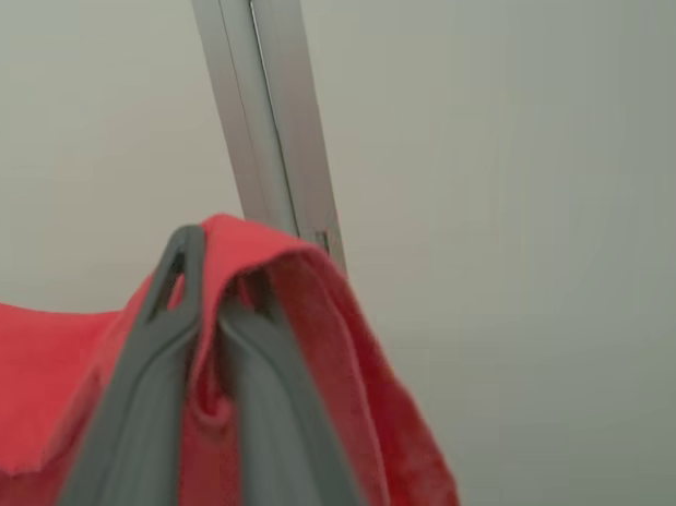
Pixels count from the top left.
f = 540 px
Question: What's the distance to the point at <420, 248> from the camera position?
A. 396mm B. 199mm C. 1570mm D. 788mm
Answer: A. 396mm

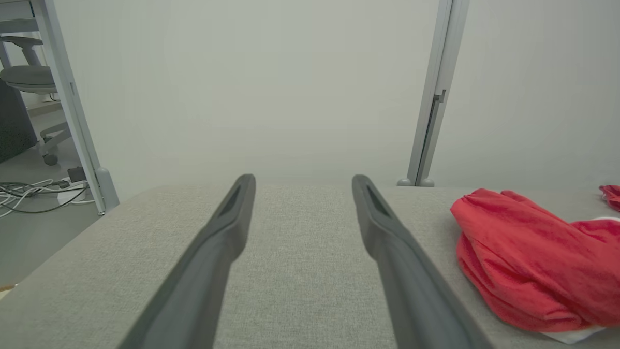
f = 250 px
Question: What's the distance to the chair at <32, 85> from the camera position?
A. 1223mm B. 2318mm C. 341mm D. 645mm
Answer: A. 1223mm

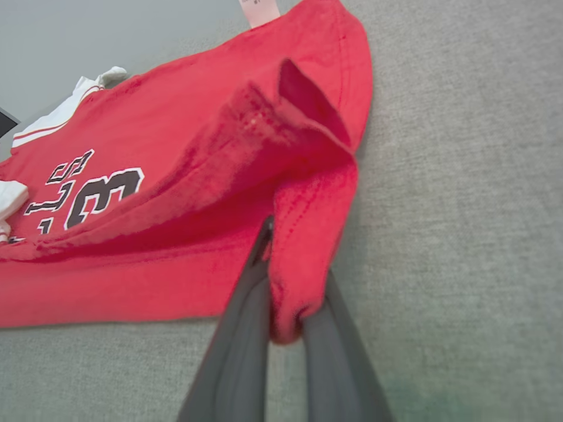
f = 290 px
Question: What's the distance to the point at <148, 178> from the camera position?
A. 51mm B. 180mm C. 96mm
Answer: B. 180mm

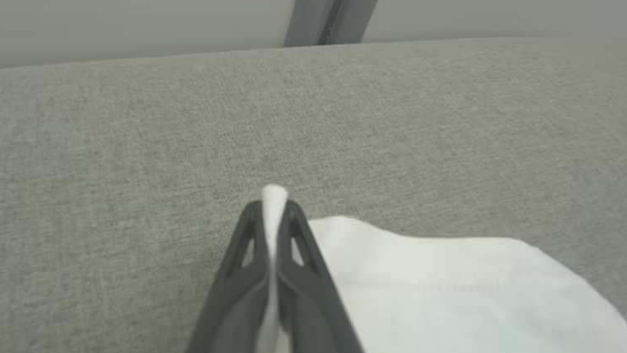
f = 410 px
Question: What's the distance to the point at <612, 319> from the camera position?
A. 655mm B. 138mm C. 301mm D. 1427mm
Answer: B. 138mm

